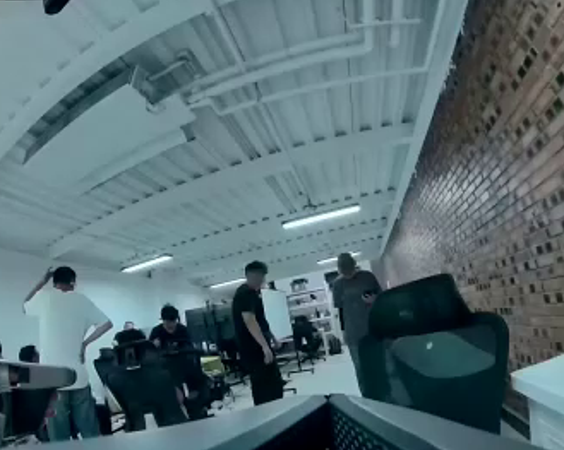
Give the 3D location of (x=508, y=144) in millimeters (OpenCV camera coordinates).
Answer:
(1093, -459, 1000)

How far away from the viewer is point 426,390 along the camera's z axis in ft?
1.901

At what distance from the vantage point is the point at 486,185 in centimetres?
128.0

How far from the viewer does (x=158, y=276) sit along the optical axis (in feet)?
16.886

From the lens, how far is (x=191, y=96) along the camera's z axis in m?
1.716

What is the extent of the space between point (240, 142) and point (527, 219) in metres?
2.523

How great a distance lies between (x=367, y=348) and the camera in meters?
0.816

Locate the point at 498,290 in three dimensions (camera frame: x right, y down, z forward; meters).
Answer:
(1.365, 0.373, 1.261)

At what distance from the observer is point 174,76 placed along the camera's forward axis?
72.49 inches

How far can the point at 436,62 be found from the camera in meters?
1.470

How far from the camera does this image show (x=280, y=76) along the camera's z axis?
2.003 meters

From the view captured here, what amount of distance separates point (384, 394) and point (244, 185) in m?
3.094

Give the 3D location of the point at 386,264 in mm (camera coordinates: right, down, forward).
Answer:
(2018, 732, 4711)

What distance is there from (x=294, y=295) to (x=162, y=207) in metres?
2.945

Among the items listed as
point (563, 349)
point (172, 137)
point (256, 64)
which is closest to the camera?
point (563, 349)

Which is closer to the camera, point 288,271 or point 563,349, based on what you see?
point 563,349

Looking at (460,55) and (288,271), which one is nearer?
(460,55)

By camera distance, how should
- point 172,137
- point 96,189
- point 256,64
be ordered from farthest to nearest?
point 96,189, point 172,137, point 256,64

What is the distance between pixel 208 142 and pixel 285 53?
1257 mm

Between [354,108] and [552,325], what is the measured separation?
2.369 m

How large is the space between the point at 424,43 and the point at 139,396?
10.638 feet

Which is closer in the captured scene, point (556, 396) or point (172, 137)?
point (556, 396)

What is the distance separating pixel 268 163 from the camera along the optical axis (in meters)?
2.960
